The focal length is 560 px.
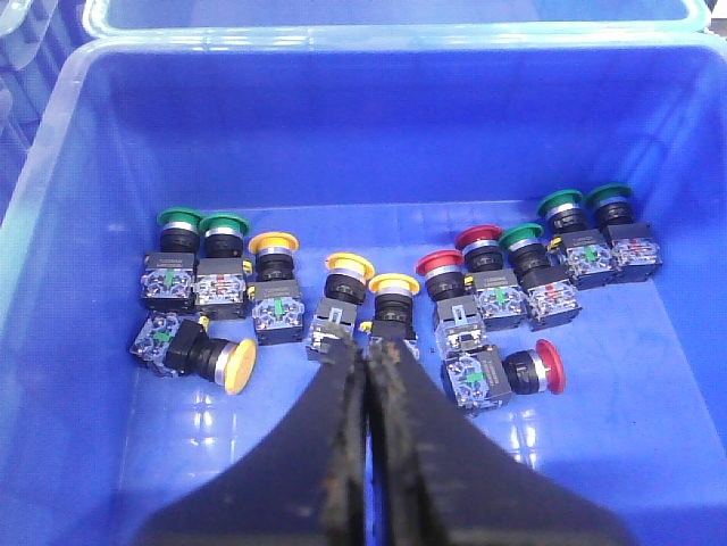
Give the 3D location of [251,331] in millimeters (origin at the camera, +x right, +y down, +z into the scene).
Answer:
(-82, 60, 409)

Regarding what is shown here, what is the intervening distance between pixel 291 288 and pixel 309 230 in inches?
3.05

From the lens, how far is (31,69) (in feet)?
1.260

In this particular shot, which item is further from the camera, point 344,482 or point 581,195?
point 581,195

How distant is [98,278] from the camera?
33.4cm

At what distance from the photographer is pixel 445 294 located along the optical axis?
0.407 meters

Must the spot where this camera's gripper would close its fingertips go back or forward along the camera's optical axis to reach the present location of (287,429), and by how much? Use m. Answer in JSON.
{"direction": "back", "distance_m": 0.039}

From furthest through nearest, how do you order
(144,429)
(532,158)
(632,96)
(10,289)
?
(532,158) → (632,96) → (144,429) → (10,289)

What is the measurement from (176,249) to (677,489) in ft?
1.245

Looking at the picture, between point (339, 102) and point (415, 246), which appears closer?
point (339, 102)

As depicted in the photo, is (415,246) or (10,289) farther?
(415,246)

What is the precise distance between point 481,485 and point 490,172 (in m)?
0.415

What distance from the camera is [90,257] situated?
1.065ft

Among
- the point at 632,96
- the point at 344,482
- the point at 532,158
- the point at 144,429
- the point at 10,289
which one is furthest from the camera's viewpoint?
the point at 532,158

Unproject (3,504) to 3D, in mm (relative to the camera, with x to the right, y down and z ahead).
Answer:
(-148, 104, 231)

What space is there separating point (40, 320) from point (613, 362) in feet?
1.219

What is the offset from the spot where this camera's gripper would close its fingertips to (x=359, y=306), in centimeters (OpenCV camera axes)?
(-0.3, 0.9, 30.1)

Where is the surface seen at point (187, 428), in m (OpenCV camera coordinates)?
(-0.117, 0.118, 0.372)

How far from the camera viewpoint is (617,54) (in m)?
0.375

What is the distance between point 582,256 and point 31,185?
36.7cm

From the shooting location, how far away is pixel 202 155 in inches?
16.27

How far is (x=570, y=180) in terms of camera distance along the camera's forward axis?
47.6 centimetres

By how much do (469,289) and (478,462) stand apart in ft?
1.170

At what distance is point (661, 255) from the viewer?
1.454ft

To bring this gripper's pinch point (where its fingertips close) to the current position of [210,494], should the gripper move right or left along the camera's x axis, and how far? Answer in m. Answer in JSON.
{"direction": "left", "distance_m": 0.016}

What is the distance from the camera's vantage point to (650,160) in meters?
0.447

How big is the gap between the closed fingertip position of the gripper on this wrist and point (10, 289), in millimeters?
204
